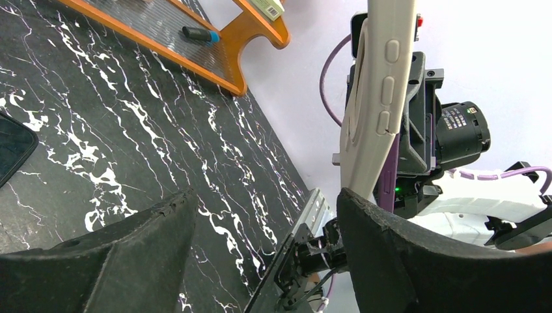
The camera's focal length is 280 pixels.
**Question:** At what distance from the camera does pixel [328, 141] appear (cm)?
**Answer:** 75.4

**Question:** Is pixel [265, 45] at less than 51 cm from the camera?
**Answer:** no

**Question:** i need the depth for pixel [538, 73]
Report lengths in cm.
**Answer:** 56.5

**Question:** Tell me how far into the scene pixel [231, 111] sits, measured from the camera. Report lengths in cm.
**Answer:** 60.9

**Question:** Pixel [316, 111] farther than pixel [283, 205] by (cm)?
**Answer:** 12.5

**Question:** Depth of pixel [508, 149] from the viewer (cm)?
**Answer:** 62.3

